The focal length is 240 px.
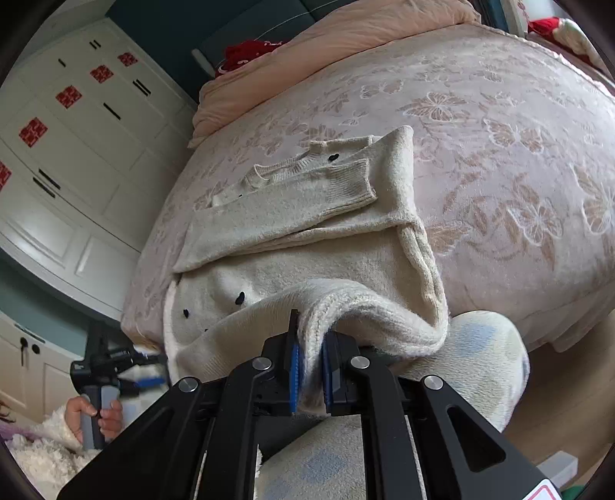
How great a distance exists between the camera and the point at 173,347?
0.38 meters

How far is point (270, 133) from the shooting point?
2.154 ft

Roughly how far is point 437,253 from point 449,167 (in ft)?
0.46

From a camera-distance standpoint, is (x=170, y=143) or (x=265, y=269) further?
(x=170, y=143)

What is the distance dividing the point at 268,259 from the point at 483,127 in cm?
41.6

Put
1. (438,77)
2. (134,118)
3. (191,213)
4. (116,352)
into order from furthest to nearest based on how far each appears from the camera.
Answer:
1. (134,118)
2. (191,213)
3. (438,77)
4. (116,352)

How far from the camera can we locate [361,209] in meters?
0.30

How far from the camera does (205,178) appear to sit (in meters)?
0.73

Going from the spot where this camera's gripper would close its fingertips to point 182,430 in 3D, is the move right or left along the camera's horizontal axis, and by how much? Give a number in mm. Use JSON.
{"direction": "left", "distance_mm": 38}

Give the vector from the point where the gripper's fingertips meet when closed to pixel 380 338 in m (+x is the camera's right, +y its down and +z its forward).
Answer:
(0.042, 0.012, 0.007)

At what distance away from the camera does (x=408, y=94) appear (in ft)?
1.38

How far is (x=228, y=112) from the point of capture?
97.2 centimetres

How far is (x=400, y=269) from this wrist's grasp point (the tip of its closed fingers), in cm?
13.4

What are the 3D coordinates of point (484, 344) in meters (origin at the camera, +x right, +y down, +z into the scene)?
(0.146, 0.072, 0.151)

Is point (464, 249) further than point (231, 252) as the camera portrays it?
No

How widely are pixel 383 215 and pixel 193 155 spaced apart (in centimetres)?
113.9

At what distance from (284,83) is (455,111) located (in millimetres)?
851

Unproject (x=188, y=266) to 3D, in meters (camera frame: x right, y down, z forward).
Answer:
(-0.247, 0.016, 0.447)

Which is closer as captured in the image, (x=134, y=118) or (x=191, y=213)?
(x=191, y=213)

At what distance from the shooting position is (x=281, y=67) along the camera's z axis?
826mm

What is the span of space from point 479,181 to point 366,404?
0.30 metres

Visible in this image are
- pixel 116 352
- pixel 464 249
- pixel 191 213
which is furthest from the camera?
pixel 191 213

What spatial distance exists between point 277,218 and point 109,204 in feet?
4.52

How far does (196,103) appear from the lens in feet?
5.94

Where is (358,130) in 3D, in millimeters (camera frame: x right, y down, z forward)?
(101, -262, 432)

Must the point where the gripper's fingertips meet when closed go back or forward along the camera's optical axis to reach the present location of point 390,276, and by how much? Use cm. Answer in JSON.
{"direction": "forward", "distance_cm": 10.1}

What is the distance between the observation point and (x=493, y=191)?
0.22m
